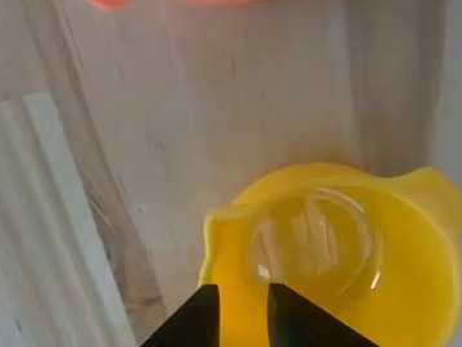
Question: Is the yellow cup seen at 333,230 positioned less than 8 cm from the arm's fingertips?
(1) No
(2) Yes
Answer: 2

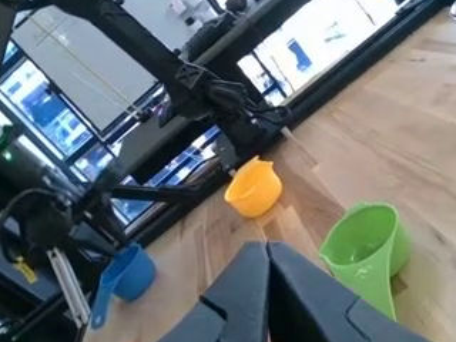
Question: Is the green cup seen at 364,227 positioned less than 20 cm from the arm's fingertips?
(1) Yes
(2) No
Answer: 2

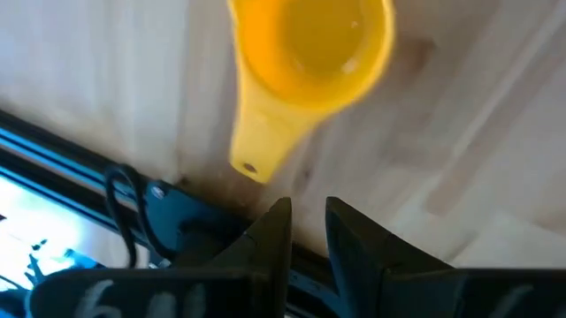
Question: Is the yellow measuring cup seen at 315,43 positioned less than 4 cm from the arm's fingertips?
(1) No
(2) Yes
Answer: 1

